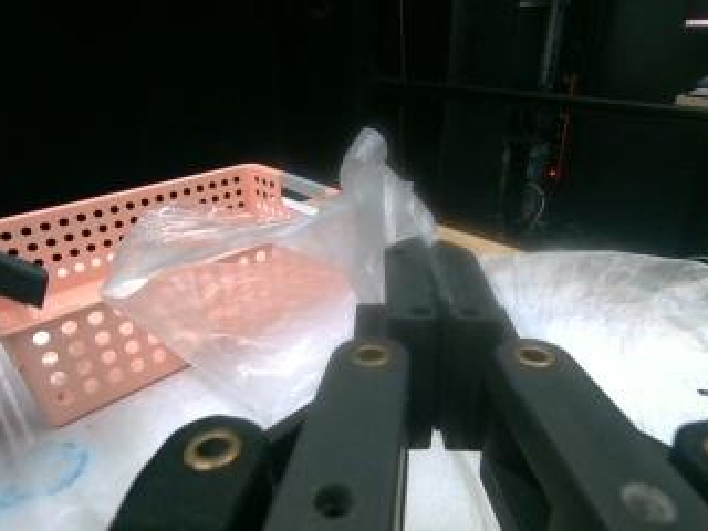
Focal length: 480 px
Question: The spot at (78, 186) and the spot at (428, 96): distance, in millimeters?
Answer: Roughly 883 mm.

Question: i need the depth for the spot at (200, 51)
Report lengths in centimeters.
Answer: Roughly 123.9 cm from the viewpoint.

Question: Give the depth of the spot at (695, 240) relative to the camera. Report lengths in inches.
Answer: That's 56.9 in.

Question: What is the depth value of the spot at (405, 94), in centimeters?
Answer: Somewhere near 136.9 cm.

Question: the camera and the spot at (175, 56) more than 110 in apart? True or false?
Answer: false

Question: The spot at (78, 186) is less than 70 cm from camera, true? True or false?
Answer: false

